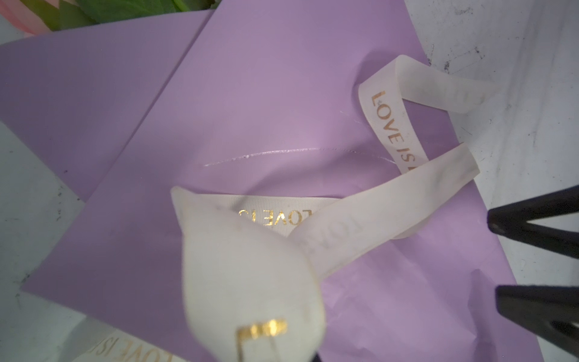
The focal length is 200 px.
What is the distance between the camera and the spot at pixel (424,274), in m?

0.154

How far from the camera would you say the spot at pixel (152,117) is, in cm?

11.2

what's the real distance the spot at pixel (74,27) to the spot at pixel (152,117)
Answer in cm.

6.4

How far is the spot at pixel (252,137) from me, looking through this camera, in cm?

12.3

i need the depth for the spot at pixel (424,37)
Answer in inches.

8.1

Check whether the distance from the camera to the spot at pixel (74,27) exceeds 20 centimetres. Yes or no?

no

